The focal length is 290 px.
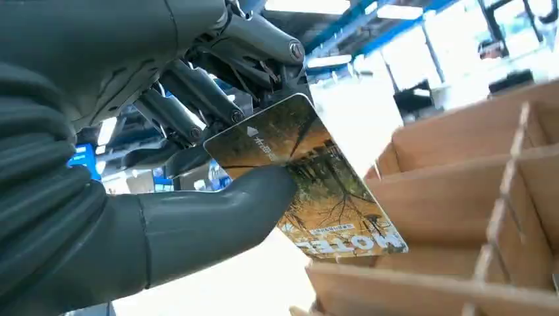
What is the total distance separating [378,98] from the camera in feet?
1.854

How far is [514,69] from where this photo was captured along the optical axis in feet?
6.712

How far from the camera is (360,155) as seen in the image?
0.507 metres
